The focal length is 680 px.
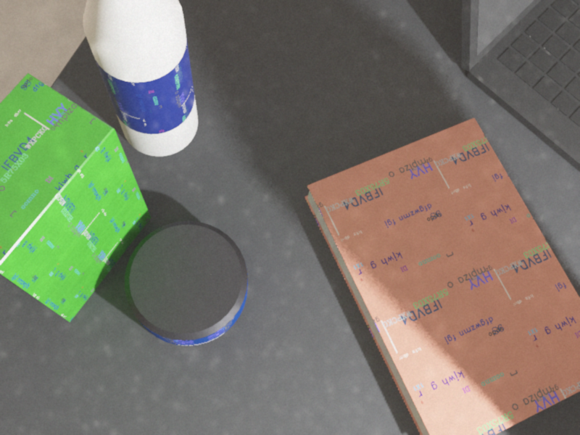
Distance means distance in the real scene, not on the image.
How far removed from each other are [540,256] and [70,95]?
1.262 feet

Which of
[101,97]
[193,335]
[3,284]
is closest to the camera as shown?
[193,335]

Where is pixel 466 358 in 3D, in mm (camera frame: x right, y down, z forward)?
(123, 98, 471)

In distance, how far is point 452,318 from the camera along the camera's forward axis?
48.0 centimetres

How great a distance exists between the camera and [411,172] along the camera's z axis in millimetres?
513

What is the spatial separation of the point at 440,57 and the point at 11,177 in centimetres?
37.1

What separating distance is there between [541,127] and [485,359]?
0.200 metres

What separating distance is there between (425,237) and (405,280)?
37mm

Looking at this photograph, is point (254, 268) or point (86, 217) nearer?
point (86, 217)

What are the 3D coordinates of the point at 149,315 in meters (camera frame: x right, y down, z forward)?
(-0.095, 0.066, 0.457)

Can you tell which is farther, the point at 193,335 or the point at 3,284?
the point at 3,284

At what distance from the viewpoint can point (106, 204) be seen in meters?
0.421

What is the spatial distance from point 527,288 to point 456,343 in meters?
0.068

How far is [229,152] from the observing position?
1.760ft

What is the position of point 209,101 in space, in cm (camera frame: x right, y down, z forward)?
(-6.5, -9.4, 55.0)

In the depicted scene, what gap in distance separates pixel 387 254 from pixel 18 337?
0.270 metres

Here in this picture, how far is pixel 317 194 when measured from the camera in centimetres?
50.3

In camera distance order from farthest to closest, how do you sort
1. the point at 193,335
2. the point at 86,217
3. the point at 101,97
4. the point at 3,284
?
the point at 101,97, the point at 3,284, the point at 193,335, the point at 86,217

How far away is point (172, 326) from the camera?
456 mm

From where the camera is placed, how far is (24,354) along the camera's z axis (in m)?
0.477

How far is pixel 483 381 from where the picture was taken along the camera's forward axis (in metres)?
0.467

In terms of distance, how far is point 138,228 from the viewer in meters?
0.502
